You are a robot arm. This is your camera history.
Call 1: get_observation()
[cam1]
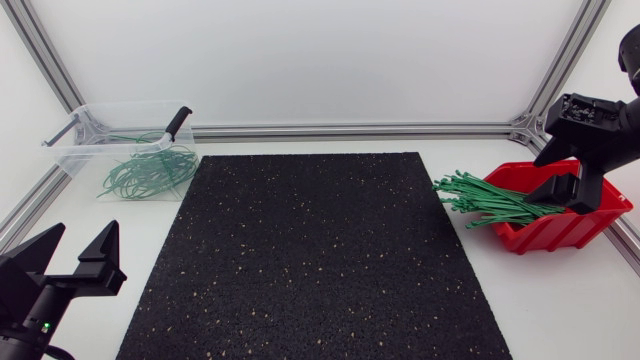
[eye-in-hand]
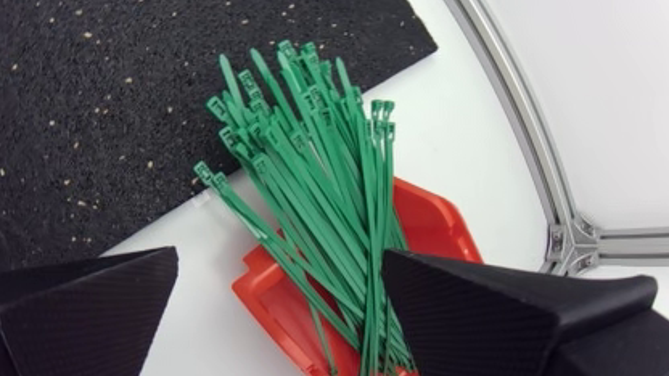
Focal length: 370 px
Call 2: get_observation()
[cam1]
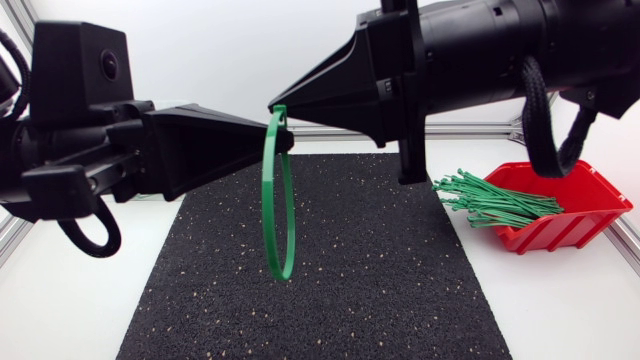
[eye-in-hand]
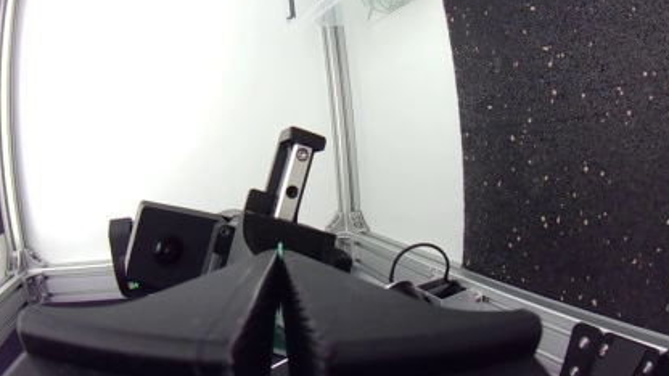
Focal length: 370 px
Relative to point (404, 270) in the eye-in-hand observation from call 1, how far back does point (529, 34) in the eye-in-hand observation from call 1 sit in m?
approx. 0.305 metres
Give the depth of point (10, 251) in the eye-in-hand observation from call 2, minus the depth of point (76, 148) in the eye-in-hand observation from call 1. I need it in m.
0.293 metres
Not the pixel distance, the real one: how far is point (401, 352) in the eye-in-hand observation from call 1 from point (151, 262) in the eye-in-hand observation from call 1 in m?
approx. 0.308 metres
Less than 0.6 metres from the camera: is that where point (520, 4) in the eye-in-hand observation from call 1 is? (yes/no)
yes
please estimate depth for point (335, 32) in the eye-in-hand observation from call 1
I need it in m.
approx. 0.336 metres
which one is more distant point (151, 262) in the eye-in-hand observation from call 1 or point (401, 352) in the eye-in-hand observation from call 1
point (401, 352) in the eye-in-hand observation from call 1
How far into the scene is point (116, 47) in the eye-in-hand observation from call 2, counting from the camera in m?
approx. 0.620 metres
